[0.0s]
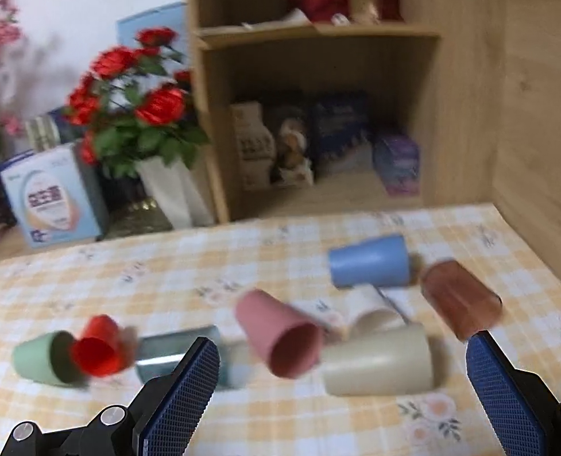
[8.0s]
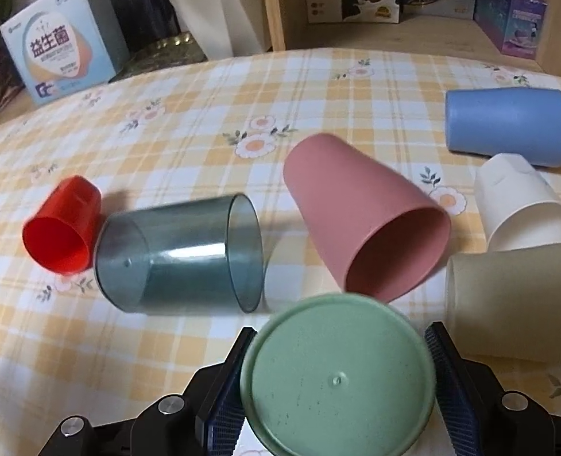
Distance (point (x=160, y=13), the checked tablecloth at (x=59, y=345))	707 mm.
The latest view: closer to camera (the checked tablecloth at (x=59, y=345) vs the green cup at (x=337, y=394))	The green cup.
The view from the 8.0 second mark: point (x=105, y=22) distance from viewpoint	550 mm.
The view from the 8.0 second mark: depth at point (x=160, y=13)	652 mm.
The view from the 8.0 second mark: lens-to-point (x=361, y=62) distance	414 mm.
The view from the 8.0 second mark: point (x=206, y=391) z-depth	83 mm.
